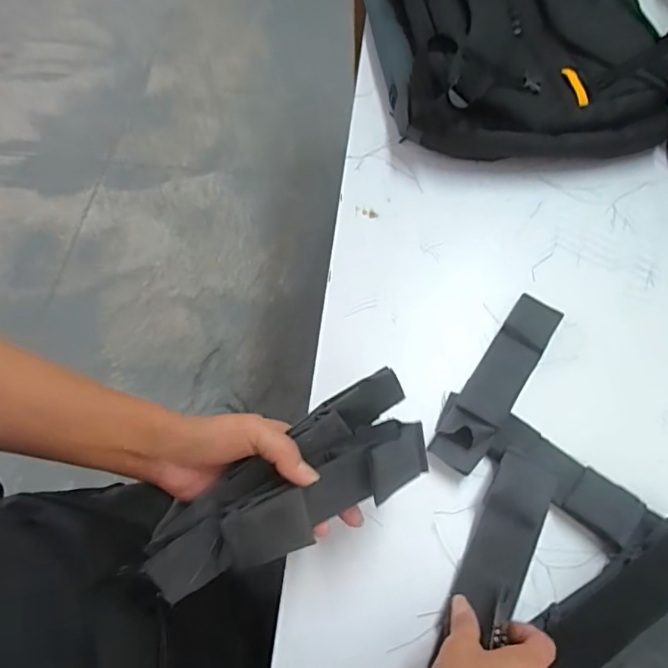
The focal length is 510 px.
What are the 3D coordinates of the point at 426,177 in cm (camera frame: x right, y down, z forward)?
(11.4, -19.3, 62.3)

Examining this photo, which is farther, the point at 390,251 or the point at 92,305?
the point at 92,305

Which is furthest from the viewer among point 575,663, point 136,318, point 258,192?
point 258,192

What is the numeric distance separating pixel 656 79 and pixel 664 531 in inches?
20.28

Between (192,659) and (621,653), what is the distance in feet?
1.18

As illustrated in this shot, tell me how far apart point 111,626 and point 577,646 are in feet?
1.11

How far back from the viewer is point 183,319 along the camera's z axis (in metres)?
1.46

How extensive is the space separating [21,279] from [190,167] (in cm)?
66.7

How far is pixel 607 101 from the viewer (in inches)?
23.19

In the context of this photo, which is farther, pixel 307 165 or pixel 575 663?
pixel 307 165

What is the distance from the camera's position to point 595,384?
0.48 metres

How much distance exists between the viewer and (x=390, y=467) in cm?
35.3

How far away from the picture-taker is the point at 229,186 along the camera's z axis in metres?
1.71

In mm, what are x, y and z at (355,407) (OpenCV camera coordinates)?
(16, 52, 359)

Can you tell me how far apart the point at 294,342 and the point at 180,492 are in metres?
1.06

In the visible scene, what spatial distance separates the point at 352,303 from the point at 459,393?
14.5 cm

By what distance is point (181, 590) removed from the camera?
1.068 feet

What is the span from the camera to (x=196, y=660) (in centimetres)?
46.4

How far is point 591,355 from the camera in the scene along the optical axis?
492mm

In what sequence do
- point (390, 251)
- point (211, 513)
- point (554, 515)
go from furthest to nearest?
1. point (390, 251)
2. point (554, 515)
3. point (211, 513)

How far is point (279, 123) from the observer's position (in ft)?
5.96

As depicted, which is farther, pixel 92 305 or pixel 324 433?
pixel 92 305

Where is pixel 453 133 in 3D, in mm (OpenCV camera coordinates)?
(138, -229, 580)
